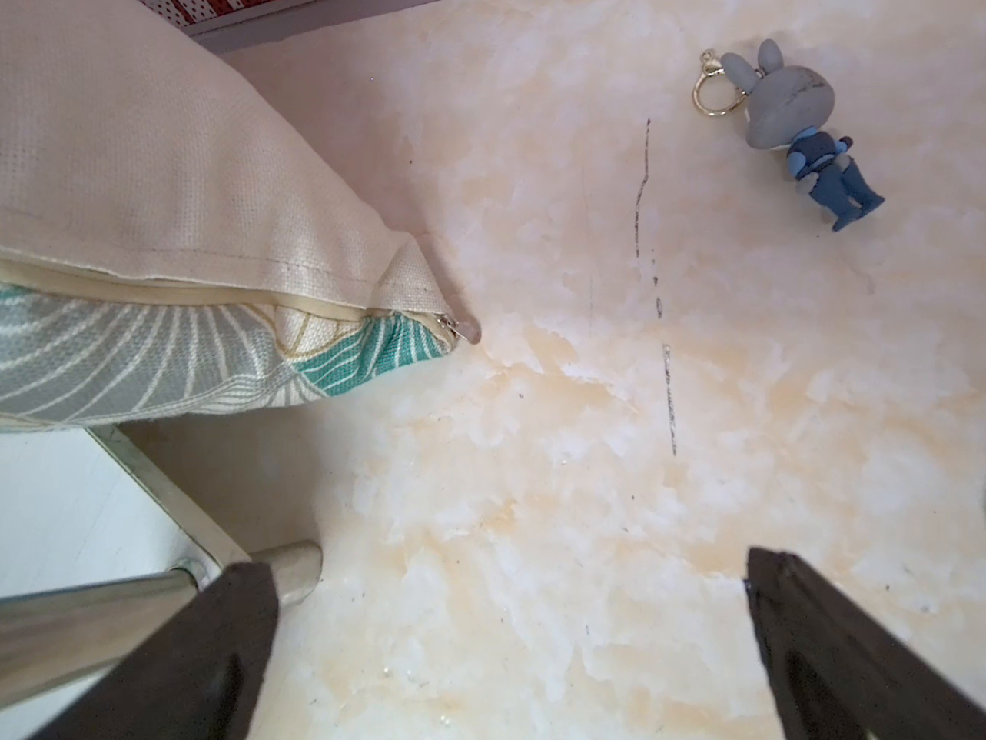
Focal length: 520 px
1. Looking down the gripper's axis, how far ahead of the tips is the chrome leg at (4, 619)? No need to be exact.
3 cm
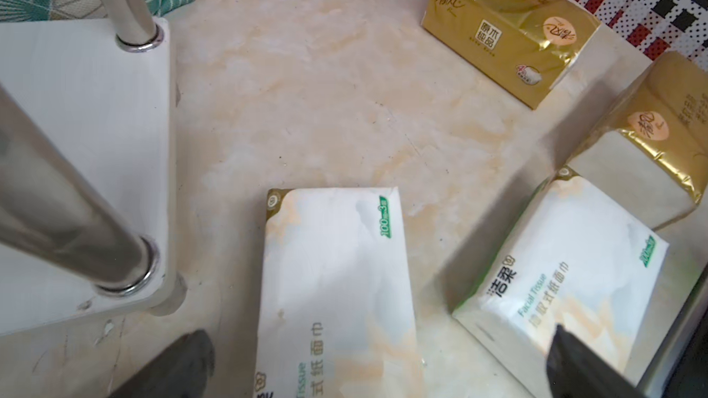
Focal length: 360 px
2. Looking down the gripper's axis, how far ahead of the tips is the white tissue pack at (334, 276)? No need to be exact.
9 cm
